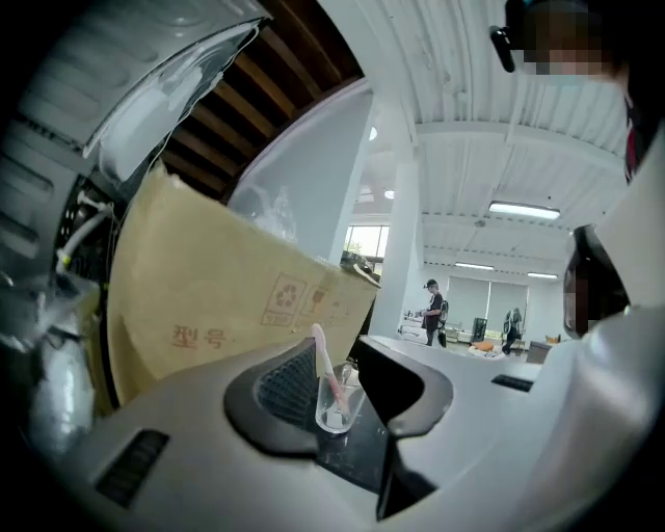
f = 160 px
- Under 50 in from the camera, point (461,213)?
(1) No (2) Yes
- 1
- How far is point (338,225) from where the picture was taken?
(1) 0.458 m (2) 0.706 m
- 2
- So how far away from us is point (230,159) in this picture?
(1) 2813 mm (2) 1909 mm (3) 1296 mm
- 3
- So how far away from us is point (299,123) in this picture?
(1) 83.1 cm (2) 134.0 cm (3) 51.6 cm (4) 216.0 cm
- 2
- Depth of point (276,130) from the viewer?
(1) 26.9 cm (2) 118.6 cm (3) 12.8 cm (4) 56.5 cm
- 2
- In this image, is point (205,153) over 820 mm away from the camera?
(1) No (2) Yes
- 2
